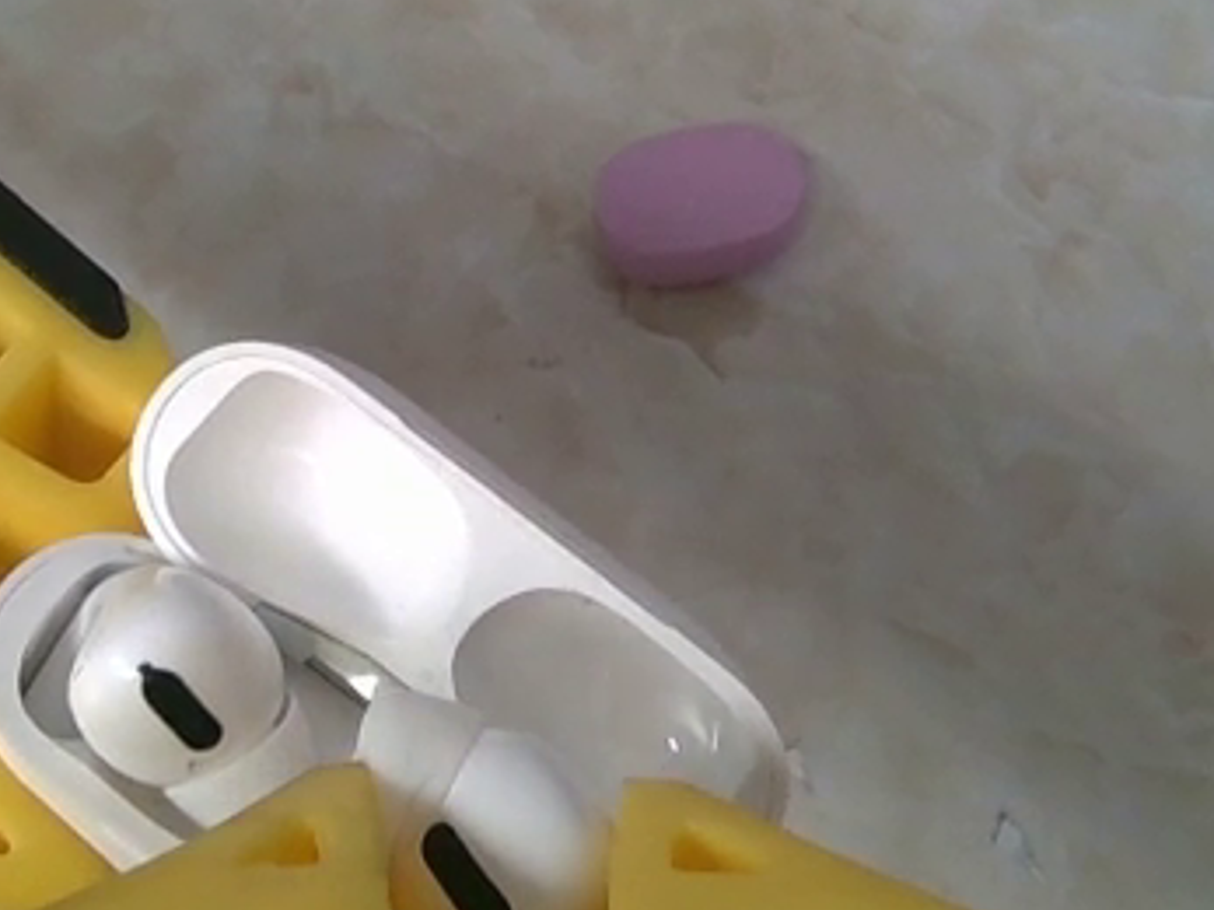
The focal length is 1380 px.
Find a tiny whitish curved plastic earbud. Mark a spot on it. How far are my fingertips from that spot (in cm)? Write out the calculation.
Where the fingertips would meet: at (506, 857), depth ≈ 9.3 cm
Tiny whitish curved plastic earbud: at (183, 673), depth ≈ 9.8 cm
Ahead = object depth - fingertip depth = 9.8 - 9.3 = 0.5 cm
Right of the fingertips ≈ -2.3 cm
Down from the fingertips ≈ -1.1 cm
Distance = √(ahead² + right² + down²) = √(0.5² + (-2.3)² + (-1.1)²) = 2.6 cm
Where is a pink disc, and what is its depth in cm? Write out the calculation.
Position in the image: (701, 201)
Edge pixels: (596, 204), (802, 204)
Size in pixels = 802 - 596 = 206 px
Real size ≈ 5.7 cm
Depth = focal length · real size / size in pixels = 1380 · 5.7 / 206 = 38.2 cm
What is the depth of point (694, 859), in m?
0.081
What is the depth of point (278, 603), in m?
0.111
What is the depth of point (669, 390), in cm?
38.4
